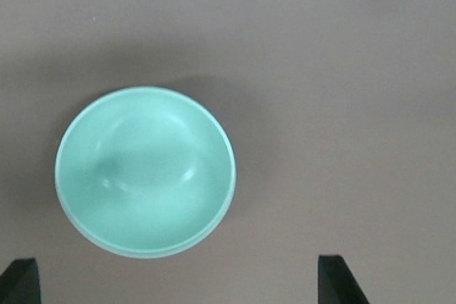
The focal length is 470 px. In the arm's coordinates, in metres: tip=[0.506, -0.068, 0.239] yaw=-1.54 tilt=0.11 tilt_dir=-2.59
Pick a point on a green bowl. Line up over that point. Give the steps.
Green bowl: pixel (146, 171)
Going straight down, the gripper lands at: (179, 110)
Offset right in the image ≈ -0.028 m
Offset up in the image ≈ -0.053 m
Image right, in the arm's axes = (cos(yaw), sin(yaw)) = (cos(-1.54), sin(-1.54)) = (0.031, -1.000)
Image up, in the arm's axes = (-sin(yaw), cos(yaw)) = (1.000, 0.031)
Move = offset right × image right + offset up × image up = -0.028 × (0.031, -1.000) + (-0.053) × (1.000, 0.031) = (-0.054, 0.026) m
Goal = tip + move = (0.506, -0.068) + (-0.054, 0.026) = (0.452, -0.042) m
Distance to move = √((-0.054)² + 0.026²) = 0.060 m
Lined up before the move (within 0.02 m)? 0.060 ≥ 0.02, so no
